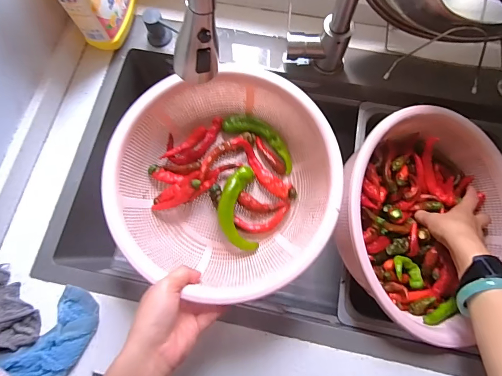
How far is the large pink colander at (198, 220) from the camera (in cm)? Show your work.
Edges: (101, 184), (343, 184)
Physical span ≈ 31.4 cm
Apparent span = 343 - 101 = 242 px
Focal length ≈ 350 px
Depth = focal length * physical span / apparent span = 350 * 31.4 / 242 = 45.4 cm
